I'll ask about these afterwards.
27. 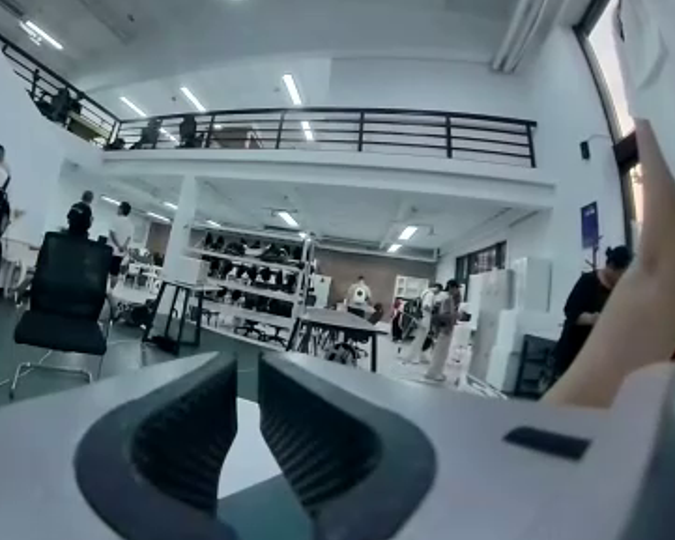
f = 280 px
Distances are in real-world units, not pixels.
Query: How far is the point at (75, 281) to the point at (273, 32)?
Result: approximately 17.7 feet
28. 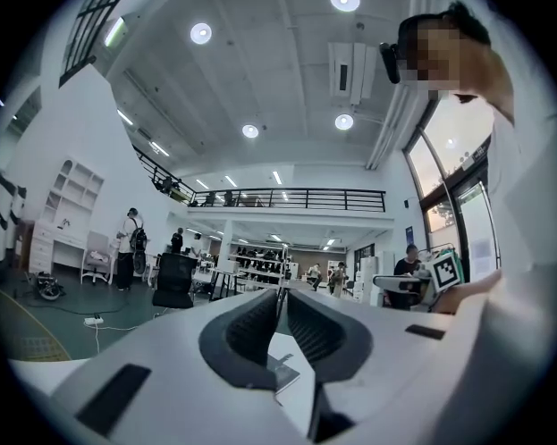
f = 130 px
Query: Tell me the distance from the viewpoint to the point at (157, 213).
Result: approximately 9.4 feet
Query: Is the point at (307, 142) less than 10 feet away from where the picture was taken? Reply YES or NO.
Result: NO
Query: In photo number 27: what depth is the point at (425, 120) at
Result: approximately 13.5 feet
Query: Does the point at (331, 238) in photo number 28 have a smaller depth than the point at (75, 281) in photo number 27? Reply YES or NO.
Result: NO
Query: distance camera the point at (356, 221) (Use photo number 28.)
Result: approximately 12.2 feet
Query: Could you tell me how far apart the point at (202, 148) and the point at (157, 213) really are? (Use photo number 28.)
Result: approximately 15.6 feet
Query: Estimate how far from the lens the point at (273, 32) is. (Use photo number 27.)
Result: approximately 13.3 feet
